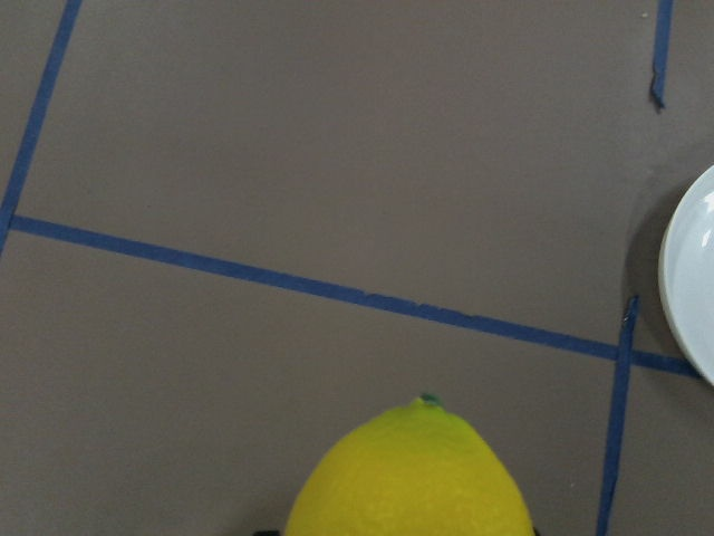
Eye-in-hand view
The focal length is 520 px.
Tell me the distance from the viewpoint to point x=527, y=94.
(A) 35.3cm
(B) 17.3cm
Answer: A
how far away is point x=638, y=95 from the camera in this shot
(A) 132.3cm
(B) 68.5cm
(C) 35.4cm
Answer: C
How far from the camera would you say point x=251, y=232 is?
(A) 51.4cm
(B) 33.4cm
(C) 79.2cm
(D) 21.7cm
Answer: B
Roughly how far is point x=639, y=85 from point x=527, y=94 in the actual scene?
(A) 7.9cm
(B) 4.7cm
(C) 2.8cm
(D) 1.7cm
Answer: A
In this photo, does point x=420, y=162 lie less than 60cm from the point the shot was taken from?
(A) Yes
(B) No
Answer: A
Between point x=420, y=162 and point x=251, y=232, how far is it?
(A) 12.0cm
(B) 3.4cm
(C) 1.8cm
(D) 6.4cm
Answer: A
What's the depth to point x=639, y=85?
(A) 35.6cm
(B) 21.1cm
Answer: A
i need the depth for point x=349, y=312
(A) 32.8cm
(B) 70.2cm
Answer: A
